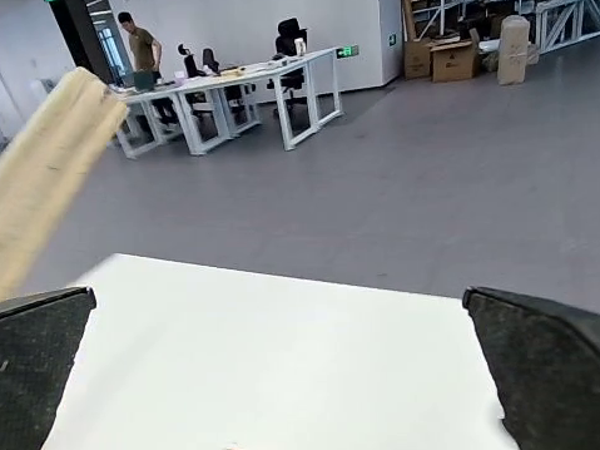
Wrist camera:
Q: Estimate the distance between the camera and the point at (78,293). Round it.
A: Looks like 0.09 metres.
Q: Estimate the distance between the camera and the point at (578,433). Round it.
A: Looks like 0.06 metres.
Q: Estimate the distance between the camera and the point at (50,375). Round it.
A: Looks like 0.08 metres.
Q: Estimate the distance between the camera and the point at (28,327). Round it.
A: Looks like 0.07 metres.
